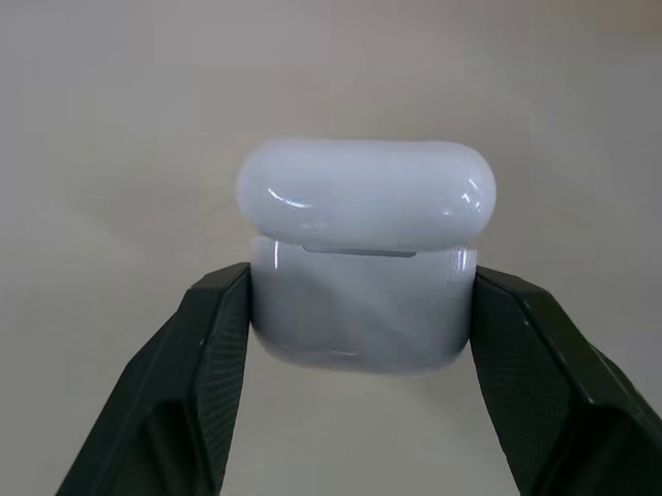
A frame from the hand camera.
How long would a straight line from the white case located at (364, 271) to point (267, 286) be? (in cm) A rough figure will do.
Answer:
2 cm
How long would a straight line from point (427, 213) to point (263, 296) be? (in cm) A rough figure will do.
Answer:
4 cm
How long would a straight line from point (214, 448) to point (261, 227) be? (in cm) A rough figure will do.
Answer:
4 cm
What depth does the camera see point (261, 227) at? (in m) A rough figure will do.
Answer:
0.08 m
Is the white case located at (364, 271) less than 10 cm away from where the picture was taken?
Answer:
Yep
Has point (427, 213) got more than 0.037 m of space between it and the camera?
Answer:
Yep
